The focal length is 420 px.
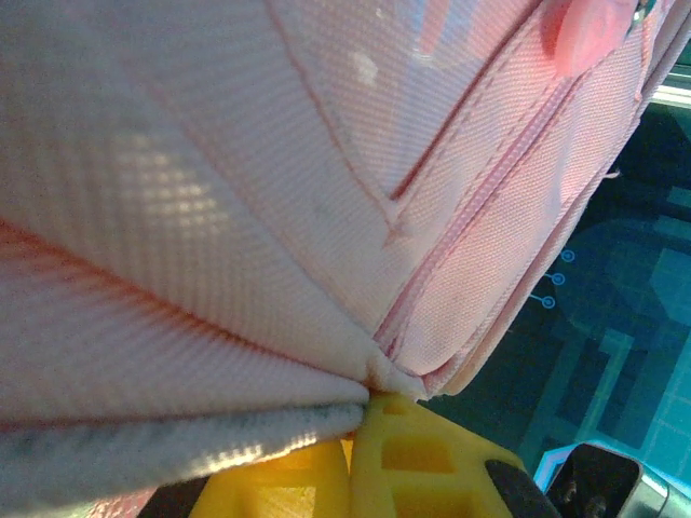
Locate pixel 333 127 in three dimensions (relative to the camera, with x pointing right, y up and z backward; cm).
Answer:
(-0.2, 2.1, -6.9)

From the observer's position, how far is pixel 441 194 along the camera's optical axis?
0.10 meters

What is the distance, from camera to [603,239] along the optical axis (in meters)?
0.60

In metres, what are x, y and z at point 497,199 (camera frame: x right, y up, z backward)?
(0.045, 0.017, -0.123)

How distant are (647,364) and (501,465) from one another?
0.63 meters

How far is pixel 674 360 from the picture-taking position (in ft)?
1.78

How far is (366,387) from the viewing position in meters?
0.09

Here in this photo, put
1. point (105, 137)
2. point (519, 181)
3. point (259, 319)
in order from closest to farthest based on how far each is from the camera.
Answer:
point (105, 137) < point (259, 319) < point (519, 181)

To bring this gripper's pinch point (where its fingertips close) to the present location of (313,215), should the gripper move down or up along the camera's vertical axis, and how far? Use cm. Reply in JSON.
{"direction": "up", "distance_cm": 4.1}

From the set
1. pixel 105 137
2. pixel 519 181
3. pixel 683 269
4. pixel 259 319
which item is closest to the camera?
pixel 105 137

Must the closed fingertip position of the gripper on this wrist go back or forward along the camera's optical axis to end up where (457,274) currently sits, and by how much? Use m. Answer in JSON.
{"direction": "forward", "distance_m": 0.028}

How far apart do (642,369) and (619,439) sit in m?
0.10

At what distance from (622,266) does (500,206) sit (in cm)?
57.1

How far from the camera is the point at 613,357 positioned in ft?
1.86

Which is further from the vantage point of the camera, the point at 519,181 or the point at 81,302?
the point at 519,181

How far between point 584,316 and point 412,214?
0.60 m

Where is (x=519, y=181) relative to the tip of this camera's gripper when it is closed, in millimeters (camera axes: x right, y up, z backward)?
(51, 57, -34)

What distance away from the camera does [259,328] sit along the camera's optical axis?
65mm

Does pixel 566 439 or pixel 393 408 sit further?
pixel 566 439

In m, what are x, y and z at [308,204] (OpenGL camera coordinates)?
(-0.006, 0.009, -0.069)

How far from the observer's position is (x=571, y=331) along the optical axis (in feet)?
1.94

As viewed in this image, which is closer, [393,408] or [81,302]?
[81,302]

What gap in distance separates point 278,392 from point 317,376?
11mm

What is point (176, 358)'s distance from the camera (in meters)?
0.05

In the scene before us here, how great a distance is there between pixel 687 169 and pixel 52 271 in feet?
2.42

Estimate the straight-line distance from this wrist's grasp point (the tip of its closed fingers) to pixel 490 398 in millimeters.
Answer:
588

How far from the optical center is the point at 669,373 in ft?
1.78
